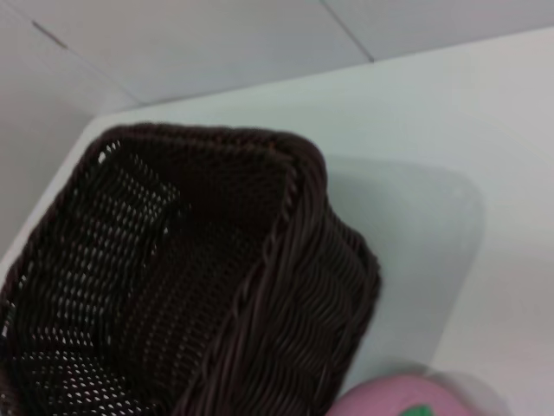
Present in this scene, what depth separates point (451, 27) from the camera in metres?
0.337

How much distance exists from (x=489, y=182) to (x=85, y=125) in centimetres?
71.6

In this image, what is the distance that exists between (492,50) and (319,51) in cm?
13.8

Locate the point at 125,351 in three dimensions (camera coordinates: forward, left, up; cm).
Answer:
(40.8, 12.1, -11.0)

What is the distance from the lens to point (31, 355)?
1.266ft

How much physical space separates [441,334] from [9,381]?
0.902ft

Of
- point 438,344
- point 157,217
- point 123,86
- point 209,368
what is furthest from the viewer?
point 123,86

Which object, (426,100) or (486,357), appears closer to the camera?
(486,357)

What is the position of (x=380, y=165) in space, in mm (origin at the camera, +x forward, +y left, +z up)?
(339, -63, 29)

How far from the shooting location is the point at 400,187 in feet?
1.041

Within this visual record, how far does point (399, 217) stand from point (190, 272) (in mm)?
179

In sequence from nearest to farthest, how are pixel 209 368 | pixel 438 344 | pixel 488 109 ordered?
pixel 209 368
pixel 438 344
pixel 488 109

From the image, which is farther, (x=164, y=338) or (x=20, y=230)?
(x=20, y=230)

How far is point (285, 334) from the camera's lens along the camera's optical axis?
23.2 cm

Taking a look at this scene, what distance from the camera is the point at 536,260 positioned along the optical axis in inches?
9.45

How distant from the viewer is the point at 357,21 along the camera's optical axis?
369mm

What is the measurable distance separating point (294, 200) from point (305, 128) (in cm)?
21.4

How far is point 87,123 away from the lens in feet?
2.724

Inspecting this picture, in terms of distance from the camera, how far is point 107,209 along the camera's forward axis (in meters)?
0.432

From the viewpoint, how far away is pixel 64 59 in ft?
2.144

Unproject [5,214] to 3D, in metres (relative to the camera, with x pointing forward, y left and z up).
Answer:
(0.818, 0.428, -0.008)

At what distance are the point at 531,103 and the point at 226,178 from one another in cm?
17.6

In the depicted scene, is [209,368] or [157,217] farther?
[157,217]
